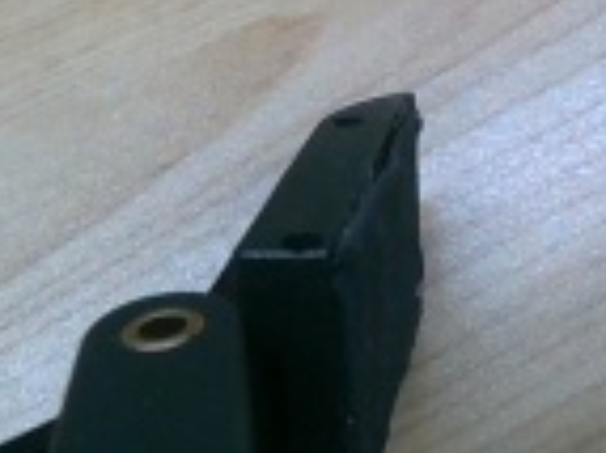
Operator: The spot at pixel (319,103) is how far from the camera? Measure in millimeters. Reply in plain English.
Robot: I'd estimate 121mm.
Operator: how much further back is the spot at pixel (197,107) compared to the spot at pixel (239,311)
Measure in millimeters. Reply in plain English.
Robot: 50mm.
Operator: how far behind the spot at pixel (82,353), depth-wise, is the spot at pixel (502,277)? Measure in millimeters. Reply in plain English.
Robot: Roughly 37mm farther from the camera.
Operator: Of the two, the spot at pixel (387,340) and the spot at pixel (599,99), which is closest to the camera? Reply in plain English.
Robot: The spot at pixel (387,340) is the nearer one.
